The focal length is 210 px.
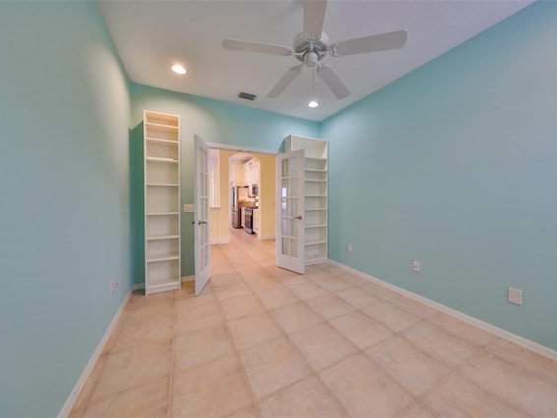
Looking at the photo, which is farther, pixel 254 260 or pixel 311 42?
pixel 254 260

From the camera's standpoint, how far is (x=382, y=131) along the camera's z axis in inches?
117

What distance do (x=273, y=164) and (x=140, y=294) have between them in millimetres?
4876

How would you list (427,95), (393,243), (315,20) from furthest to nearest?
(393,243), (427,95), (315,20)

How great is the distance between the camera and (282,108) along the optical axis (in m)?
3.72

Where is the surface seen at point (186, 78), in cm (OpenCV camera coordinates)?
(-121, -176, 288)

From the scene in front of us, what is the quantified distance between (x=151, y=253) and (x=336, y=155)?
11.2 ft

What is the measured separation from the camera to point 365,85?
292 centimetres

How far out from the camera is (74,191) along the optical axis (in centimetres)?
152

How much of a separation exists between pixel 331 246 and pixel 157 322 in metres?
2.96

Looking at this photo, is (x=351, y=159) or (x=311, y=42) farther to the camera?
(x=351, y=159)

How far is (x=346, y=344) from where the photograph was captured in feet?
5.88

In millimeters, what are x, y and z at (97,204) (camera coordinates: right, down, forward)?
(-1561, -40, 1920)

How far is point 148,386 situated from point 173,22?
9.81 ft

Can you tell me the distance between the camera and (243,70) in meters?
2.64

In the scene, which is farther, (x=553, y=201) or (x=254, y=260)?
(x=254, y=260)

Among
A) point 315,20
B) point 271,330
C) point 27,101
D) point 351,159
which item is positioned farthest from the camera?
point 351,159

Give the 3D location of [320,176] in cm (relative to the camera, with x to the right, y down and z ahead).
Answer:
(89, -68, 425)

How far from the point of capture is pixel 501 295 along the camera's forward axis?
1.82 meters

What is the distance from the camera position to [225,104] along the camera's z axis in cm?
356

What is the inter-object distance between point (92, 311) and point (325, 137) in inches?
162

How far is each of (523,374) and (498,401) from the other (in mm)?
452

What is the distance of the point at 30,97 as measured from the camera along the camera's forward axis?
1119mm
